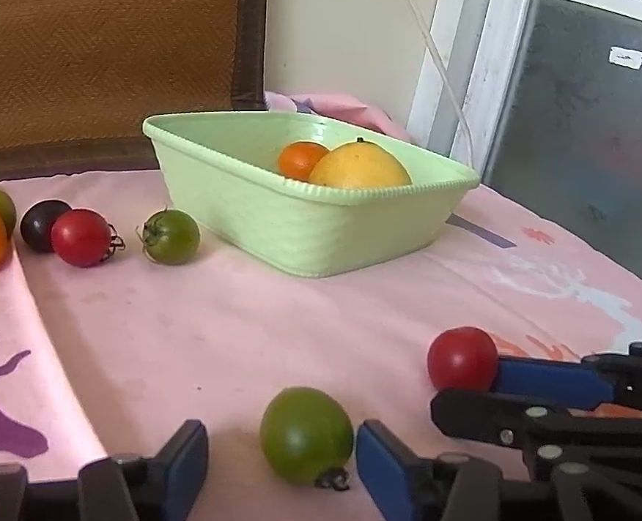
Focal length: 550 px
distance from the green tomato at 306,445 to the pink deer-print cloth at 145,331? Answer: Looks like 9.9 centimetres.
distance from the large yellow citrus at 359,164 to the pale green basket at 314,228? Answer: Looks like 6.5 centimetres.
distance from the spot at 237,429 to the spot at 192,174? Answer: Looks like 17.0 centimetres.
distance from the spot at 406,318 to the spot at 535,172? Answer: Looks like 42.7 centimetres.
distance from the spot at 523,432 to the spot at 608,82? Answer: Looks like 49.4 centimetres.
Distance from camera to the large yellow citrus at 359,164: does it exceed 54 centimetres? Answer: no
